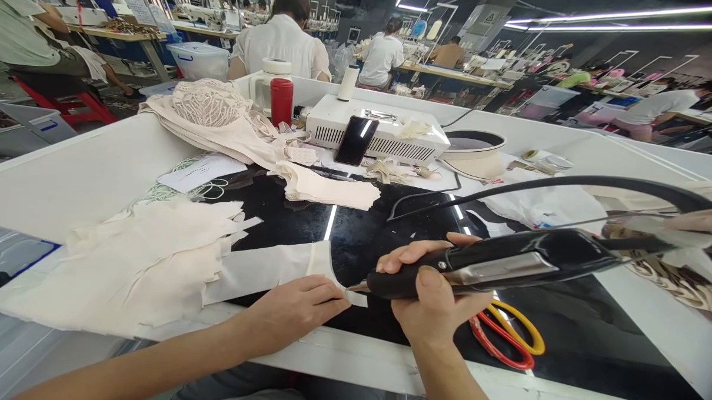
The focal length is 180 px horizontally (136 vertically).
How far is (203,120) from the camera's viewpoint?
0.288 metres

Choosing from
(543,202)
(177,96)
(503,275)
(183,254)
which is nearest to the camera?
(503,275)

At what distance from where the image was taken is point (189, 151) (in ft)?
1.161

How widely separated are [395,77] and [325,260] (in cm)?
339.0

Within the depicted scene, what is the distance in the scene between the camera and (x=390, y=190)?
49.8 centimetres

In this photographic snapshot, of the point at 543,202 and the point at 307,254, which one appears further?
the point at 543,202

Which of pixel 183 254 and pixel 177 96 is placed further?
pixel 177 96

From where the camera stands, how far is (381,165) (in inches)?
21.38

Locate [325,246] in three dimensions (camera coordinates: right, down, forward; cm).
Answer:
(-5.6, 10.8, 31.9)

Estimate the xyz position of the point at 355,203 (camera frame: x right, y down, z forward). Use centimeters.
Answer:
(-0.6, 1.1, 41.8)

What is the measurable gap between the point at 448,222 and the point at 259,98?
2.533 ft

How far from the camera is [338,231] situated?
1.148 feet

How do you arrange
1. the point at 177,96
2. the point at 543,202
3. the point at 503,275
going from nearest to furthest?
the point at 503,275 < the point at 177,96 < the point at 543,202

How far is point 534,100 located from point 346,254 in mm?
6102

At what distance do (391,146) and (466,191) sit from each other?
25.7 cm

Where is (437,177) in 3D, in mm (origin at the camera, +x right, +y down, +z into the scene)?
(223, -89, 603)

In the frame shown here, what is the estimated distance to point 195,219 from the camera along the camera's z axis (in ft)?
0.776

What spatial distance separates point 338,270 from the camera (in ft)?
0.977

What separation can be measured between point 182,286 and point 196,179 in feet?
0.877

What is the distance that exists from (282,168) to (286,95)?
12.46 inches

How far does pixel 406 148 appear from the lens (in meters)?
0.565

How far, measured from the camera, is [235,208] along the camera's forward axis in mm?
300
